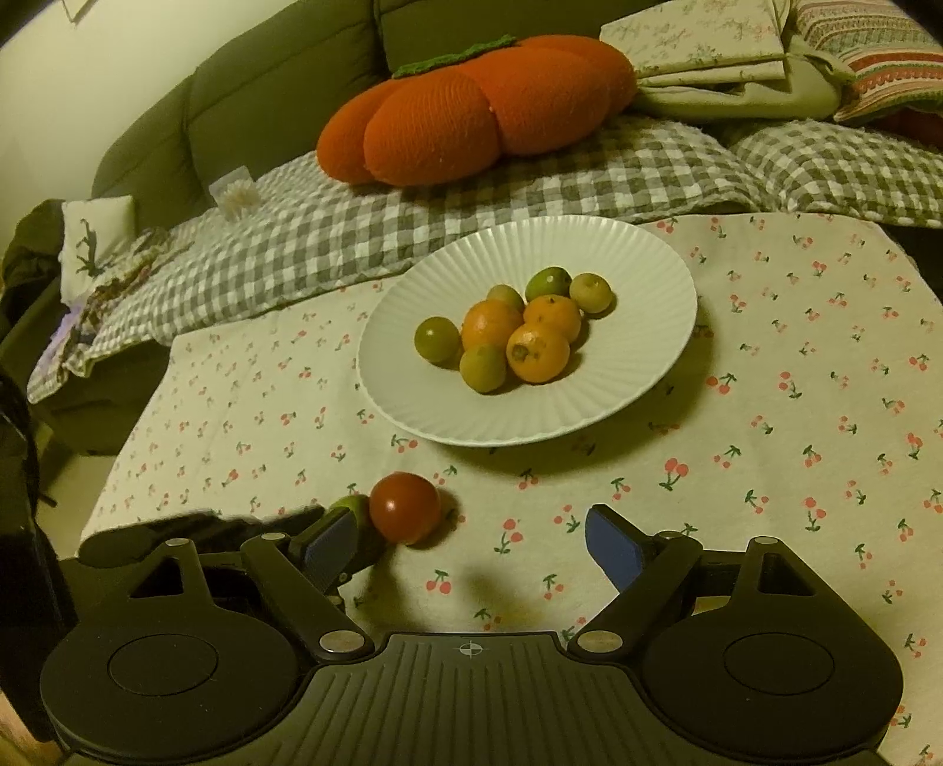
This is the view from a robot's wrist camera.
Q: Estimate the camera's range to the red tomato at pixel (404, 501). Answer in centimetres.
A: 20.8 cm
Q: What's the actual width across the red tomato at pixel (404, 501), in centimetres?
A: 3.6 cm
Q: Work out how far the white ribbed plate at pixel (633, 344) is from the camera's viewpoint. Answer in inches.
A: 9.0 in
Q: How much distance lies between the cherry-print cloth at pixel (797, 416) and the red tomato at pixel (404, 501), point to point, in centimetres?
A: 21.1 cm
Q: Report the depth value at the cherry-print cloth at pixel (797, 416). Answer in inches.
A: 7.4 in
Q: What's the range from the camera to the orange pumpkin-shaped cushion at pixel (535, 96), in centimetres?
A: 29.8 cm
